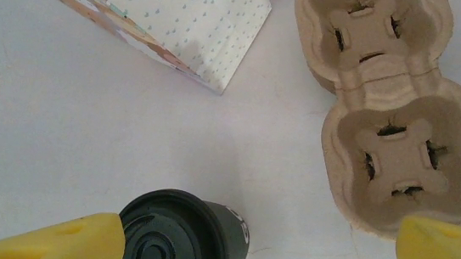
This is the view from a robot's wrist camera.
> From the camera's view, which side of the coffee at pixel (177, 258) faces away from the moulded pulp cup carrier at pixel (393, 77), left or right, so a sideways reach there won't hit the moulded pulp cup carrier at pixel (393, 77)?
Left.
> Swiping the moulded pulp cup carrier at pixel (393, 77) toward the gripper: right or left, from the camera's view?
Left.
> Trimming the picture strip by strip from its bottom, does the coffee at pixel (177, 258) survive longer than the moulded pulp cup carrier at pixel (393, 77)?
No.
